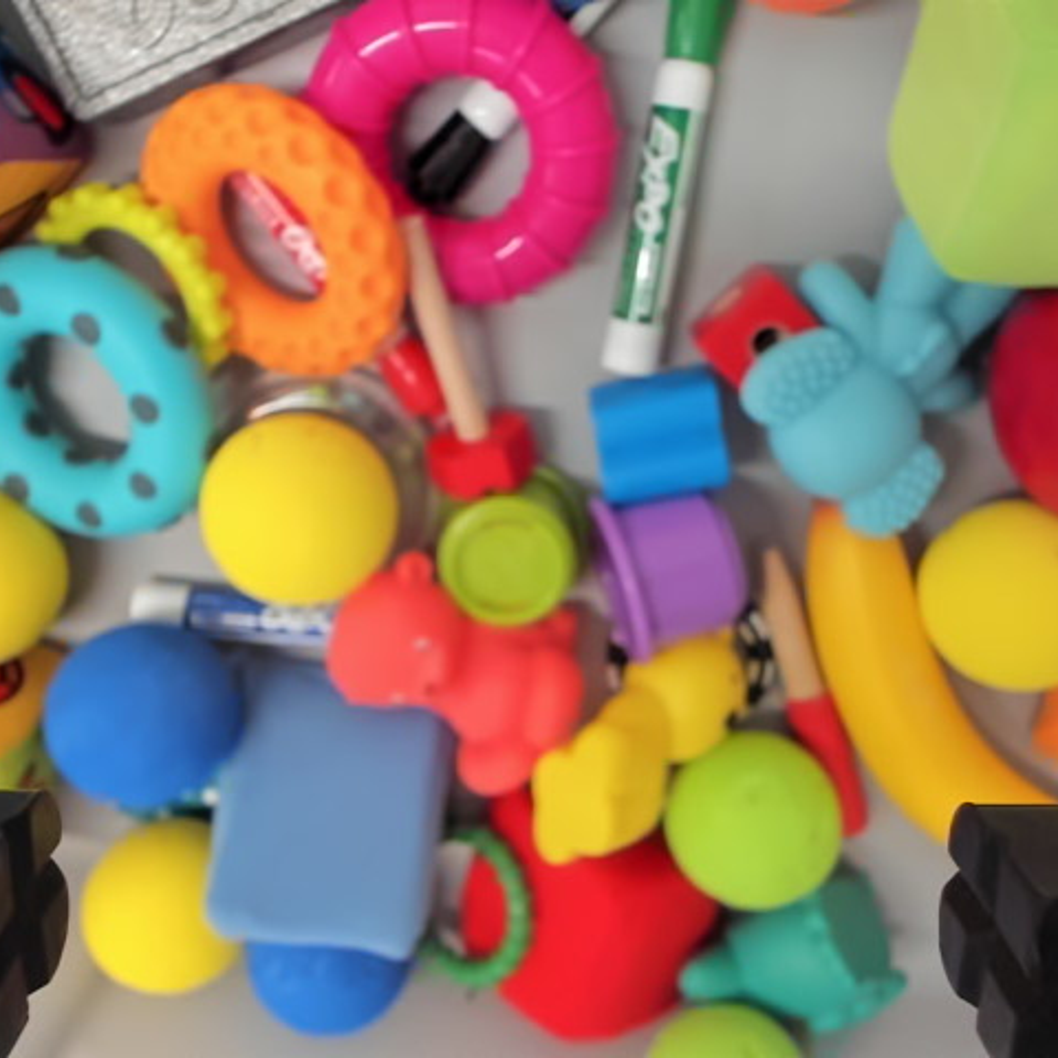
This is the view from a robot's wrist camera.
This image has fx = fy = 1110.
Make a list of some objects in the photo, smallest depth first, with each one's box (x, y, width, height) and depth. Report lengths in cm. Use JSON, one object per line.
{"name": "pink ring", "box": [306, 0, 313, 304], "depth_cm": 31.2}
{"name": "orange ring", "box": [141, 84, 267, 291], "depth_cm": 31.3}
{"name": "yellow ball", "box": [201, 414, 198, 190], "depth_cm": 33.5}
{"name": "green marker", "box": [602, 0, 136, 375], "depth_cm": 33.6}
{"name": "blue elephant toy", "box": [741, 218, 275, 320], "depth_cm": 34.0}
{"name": "purple toy cup", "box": [591, 494, 156, 167], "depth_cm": 35.0}
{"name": "yellow banana toy", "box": [533, 630, 214, 236], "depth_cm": 35.5}
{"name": "blue ball", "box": [44, 626, 201, 185], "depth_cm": 35.5}
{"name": "red hippo toy", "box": [326, 553, 258, 243], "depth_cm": 37.3}
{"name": "blue sponge block", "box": [207, 652, 245, 309], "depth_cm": 38.1}
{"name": "yellow ball", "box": [82, 820, 156, 174], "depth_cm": 39.1}
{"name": "blue ball", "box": [247, 943, 165, 93], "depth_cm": 39.1}

